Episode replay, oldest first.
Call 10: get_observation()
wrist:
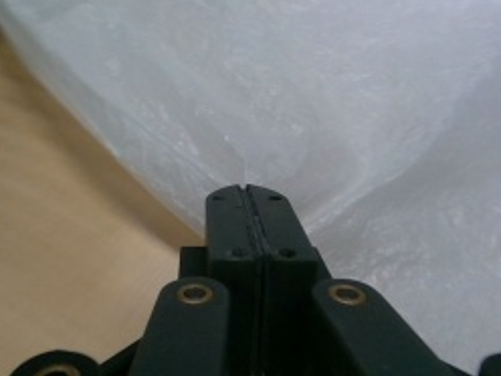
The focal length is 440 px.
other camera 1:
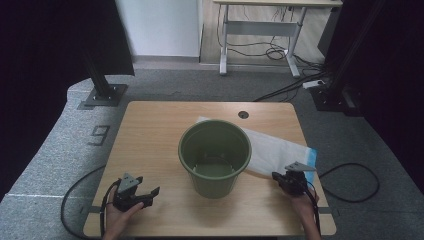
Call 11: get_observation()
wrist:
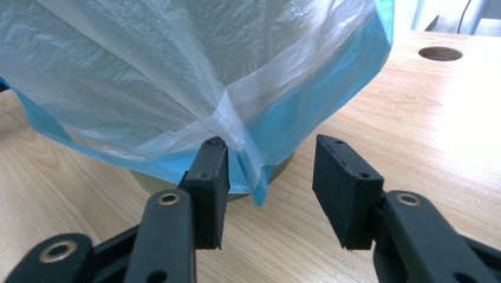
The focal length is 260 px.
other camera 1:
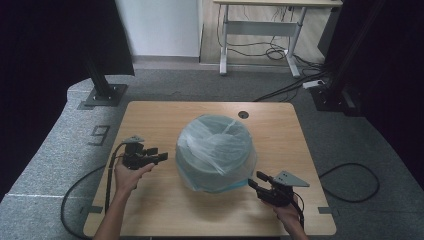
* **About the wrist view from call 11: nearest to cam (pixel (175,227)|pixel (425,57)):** pixel (175,227)
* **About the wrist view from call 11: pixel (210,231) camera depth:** 7.6cm
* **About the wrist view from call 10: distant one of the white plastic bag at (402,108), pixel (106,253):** the white plastic bag at (402,108)
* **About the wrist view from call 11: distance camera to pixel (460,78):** 29.5cm
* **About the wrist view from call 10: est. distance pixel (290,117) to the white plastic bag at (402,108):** 4.0cm
